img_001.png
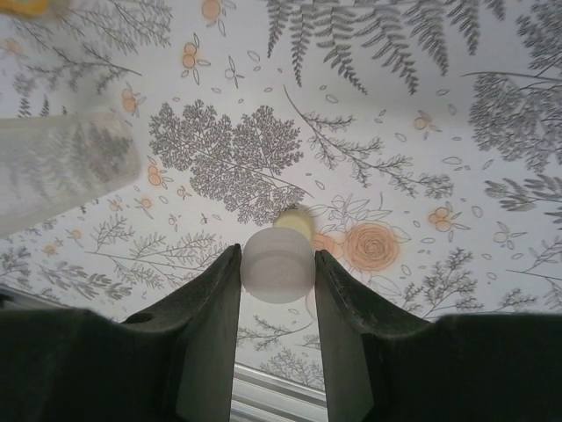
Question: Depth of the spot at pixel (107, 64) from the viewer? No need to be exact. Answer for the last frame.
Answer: 26 centimetres

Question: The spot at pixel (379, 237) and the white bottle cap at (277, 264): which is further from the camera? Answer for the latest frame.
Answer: The spot at pixel (379, 237)

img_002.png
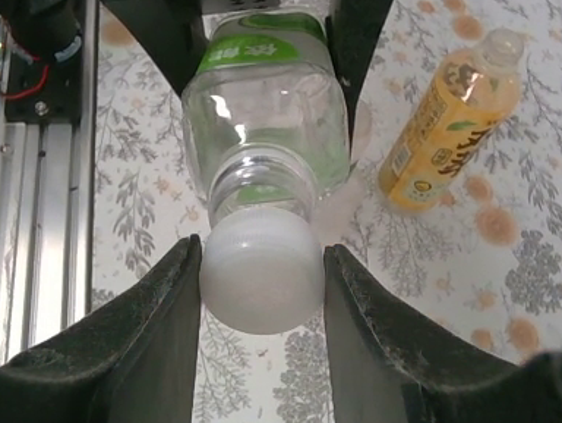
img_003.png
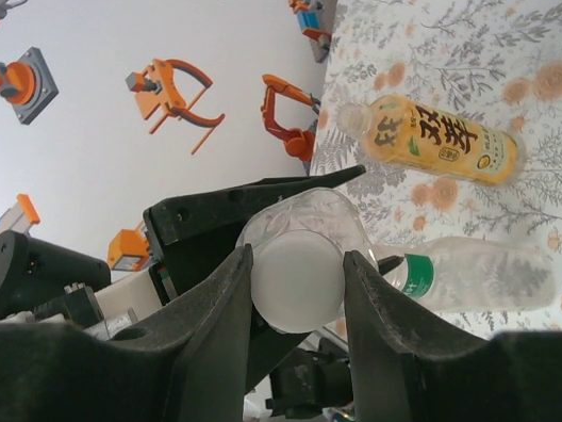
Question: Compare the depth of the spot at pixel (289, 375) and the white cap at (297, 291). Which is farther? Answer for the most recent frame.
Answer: The spot at pixel (289, 375)

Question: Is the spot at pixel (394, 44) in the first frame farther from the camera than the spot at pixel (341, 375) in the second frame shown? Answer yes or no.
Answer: Yes

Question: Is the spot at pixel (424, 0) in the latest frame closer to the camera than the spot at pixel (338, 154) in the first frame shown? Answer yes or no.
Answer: No

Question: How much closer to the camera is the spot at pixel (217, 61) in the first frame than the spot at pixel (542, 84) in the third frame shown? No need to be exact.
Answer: 17 centimetres

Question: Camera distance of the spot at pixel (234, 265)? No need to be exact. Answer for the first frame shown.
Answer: 12 centimetres

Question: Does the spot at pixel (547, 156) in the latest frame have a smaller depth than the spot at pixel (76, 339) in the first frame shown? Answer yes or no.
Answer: No

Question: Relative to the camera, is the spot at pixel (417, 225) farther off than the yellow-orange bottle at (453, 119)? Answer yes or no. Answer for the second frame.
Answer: Yes

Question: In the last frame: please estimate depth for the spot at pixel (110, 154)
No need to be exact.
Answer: 76 centimetres

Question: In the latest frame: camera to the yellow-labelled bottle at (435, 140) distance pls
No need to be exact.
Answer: 36 centimetres

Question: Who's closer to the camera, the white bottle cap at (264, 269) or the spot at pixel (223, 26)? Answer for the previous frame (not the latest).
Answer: The white bottle cap at (264, 269)

